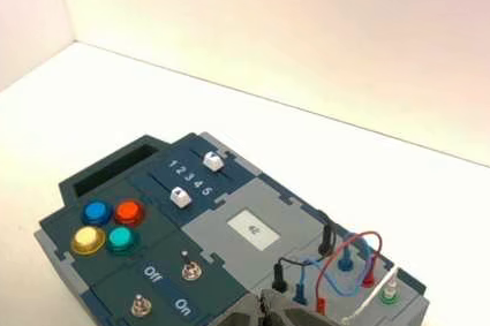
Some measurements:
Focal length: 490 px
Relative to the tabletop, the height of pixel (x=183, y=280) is 0.09 meters.
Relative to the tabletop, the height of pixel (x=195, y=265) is 0.09 meters.
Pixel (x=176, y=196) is 0.10 meters above the tabletop.
